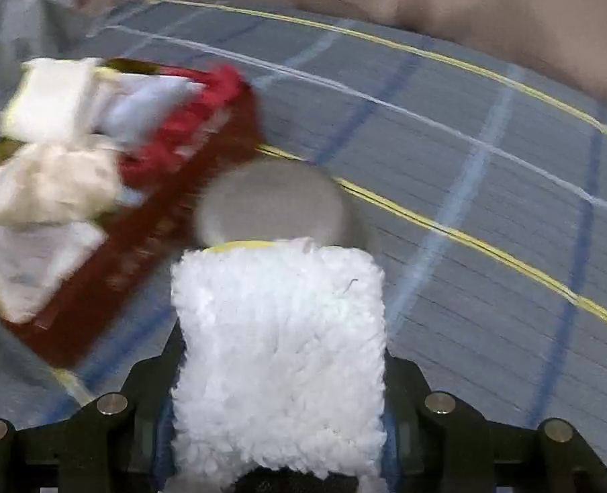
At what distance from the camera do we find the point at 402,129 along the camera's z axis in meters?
0.333

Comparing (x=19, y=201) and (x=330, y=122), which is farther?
(x=330, y=122)

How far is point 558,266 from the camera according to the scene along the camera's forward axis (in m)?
0.248

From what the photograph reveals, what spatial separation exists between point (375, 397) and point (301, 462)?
21mm

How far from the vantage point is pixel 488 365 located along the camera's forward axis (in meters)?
0.208

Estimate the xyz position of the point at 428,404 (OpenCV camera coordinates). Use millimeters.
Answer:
(27, 34, 82)

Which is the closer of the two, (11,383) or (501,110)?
(11,383)

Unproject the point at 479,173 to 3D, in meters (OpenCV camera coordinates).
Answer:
(0.139, -0.055, 0.301)

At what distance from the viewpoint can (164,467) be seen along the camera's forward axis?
2.80 inches

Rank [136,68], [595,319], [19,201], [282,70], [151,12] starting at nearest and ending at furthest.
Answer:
1. [19,201]
2. [595,319]
3. [136,68]
4. [282,70]
5. [151,12]

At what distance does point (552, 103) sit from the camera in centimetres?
34.9

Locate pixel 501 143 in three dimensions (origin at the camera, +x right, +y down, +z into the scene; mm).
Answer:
(174, -87, 323)

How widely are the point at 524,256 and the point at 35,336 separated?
29.8 centimetres

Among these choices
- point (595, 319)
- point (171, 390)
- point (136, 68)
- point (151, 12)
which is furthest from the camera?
point (151, 12)

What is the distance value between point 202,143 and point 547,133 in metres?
0.309

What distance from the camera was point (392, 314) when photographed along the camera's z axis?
0.231 metres

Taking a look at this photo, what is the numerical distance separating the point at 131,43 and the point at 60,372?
429 mm

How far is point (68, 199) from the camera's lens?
210 mm

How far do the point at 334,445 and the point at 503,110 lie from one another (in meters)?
0.369

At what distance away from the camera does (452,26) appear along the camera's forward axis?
0.398 meters

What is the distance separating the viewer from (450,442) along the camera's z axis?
0.231ft

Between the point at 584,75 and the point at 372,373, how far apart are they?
442mm

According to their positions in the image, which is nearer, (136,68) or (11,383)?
(11,383)
